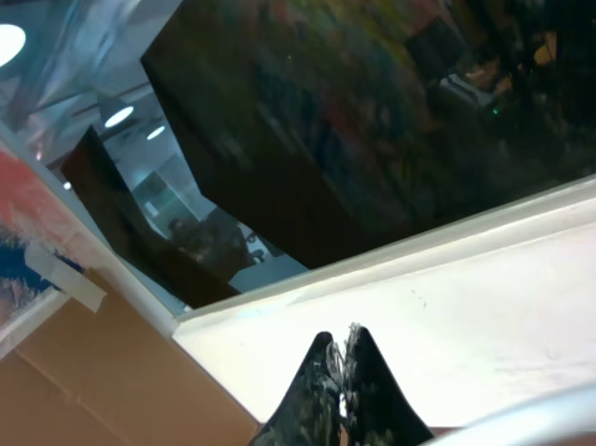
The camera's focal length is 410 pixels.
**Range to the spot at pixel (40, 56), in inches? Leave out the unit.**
42.6

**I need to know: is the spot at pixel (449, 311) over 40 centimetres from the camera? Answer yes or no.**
Yes.

